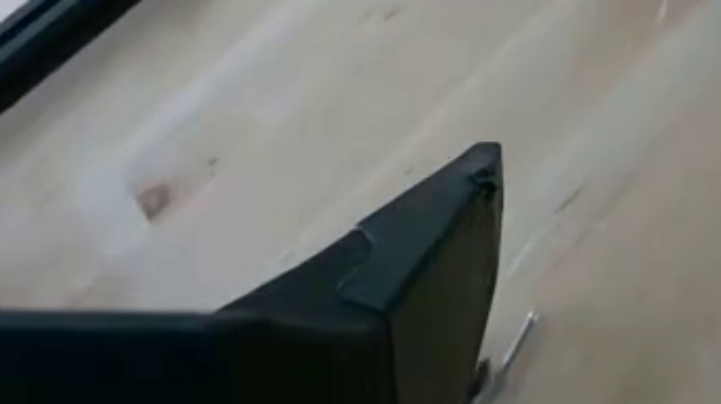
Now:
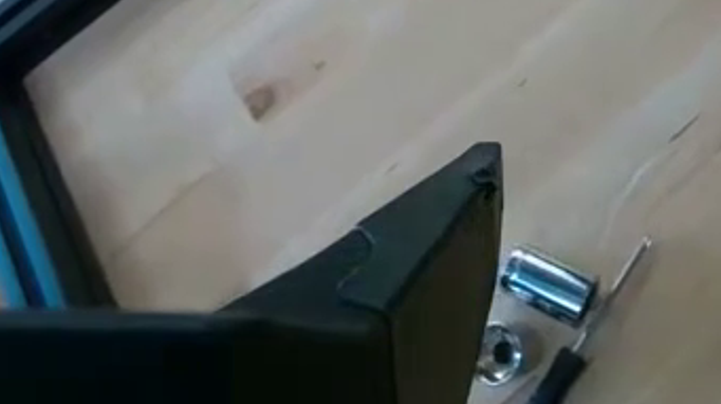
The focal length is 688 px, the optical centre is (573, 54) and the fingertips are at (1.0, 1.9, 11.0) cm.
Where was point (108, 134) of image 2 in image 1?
out of view
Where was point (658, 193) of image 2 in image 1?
[544, 267]
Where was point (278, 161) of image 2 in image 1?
[171, 260]
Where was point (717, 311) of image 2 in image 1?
[612, 380]
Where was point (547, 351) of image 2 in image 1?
out of view
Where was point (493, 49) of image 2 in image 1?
[384, 135]
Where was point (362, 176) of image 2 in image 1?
[260, 263]
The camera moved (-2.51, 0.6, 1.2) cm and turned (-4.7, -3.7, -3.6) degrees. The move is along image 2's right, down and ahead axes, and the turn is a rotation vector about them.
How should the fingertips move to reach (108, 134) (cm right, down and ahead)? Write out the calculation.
Match in image 1: out of view, so can't triangulate
Depth by eye ≈ 27.1 cm
Right of the camera ≈ -18.5 cm
Down from the camera ≈ 3.2 cm
From the fingertips = (right, down, depth) − fingertips = (-18.5, 3.2, 27.1) − (1.0, 1.9, 11.0) = (-19.5, 1.3, 16.1) cm
Between the fingers? no
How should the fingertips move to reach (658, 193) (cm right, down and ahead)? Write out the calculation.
Match in image 1: (544, 267)
Lens distortion: small
With the camera's turn undone = (544, 267) rotated by (4.7, 3.7, 3.6) degrees = (577, 206)
Shift in x = 577 − 658 = -81 px
Pixels from centre = 577 − 573 = 4 px
Depth = (focal length × move right − pixels from centre × move ahead) / shift = (688 × (-2.51) − 4 × 1.2) / (-81) = (-1726.88 − 4.8) / (-81) = -1731.68 / (-81) = 21.4 cm
Right of the camera = (x − centre x) × depth / focal length = (658 − 573) × 21.4 / 688 = 2.6 cm
Down from the camera = (y − centre y) × depth / focal length = (193 − 54) × 21.4 / 688 = 4.3 cm
From the fingertips = (right, down, depth) − fingertips = (2.6, 4.3, 21.4) − (1.0, 1.9, 11.0) = (1.6, 2.4, 10.4) cm
Between the fingers? no
